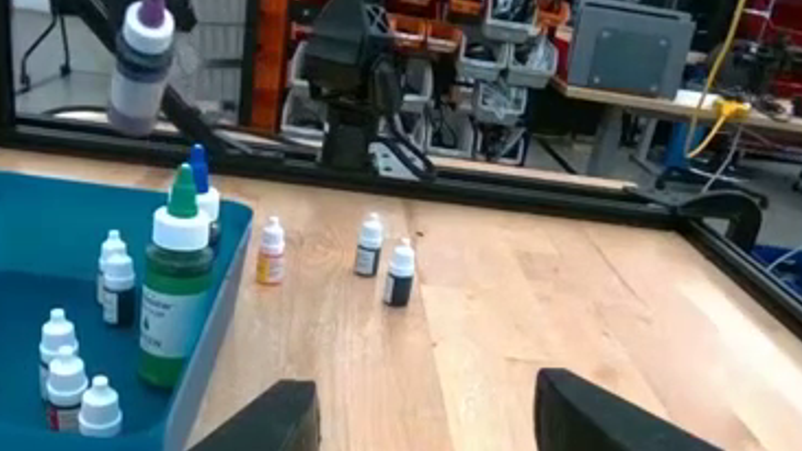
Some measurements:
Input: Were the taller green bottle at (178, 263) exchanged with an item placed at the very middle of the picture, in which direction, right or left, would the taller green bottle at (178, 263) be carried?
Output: Right.
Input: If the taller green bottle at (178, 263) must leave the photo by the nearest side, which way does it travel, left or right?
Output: Left.
